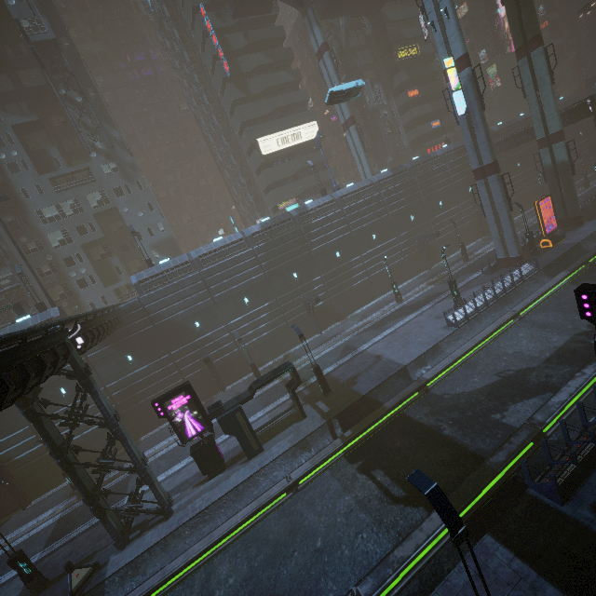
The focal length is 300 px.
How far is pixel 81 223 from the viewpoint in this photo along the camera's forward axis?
1483 inches

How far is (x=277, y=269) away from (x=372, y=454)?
21.0 metres

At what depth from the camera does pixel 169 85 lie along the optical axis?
6316 centimetres

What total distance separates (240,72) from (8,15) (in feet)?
86.6

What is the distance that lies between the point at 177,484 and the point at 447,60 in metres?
38.1

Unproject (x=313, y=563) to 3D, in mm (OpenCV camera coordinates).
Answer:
(635, 10985, 12312)

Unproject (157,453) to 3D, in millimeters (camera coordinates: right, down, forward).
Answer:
(-11368, 12577, 24172)

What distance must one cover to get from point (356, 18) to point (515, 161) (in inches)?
1342

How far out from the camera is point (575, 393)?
13805 mm

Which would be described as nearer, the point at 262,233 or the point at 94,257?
the point at 262,233

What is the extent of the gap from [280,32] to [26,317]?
4903 centimetres

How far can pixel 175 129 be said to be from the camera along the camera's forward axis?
63.9 meters

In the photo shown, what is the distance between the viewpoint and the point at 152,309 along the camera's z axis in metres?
28.1

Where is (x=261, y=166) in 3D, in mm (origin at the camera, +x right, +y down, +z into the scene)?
(-5505, -19719, 44594)

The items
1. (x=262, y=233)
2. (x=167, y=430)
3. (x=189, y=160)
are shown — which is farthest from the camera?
(x=189, y=160)

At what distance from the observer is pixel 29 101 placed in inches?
1404

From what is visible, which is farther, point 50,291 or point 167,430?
point 50,291

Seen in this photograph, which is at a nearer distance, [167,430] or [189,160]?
[167,430]

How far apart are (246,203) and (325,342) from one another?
96.3 feet

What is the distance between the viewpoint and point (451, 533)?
19.1ft

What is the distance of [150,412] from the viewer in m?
28.6

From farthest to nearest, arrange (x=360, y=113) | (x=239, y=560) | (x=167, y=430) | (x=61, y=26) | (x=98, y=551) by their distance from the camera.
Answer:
(x=360, y=113) > (x=61, y=26) > (x=167, y=430) > (x=98, y=551) > (x=239, y=560)

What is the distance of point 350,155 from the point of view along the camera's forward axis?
60875 mm
